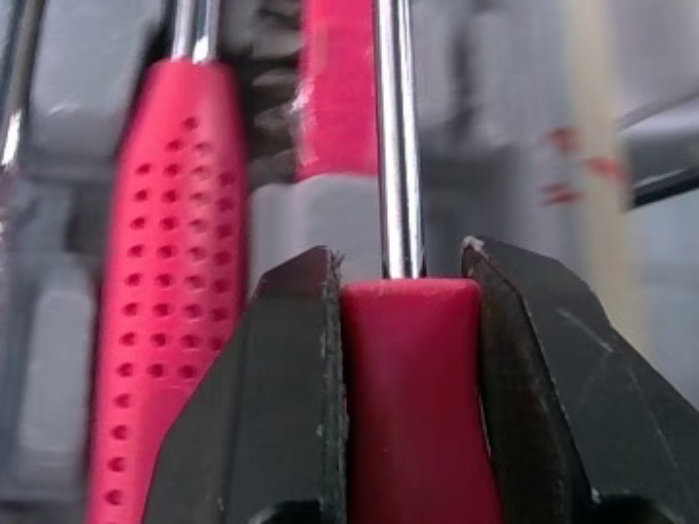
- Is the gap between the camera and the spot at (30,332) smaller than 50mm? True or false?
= false
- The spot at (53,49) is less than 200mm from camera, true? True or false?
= true
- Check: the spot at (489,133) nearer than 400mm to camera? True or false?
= true
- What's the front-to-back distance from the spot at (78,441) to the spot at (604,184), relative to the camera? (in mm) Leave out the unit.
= 46
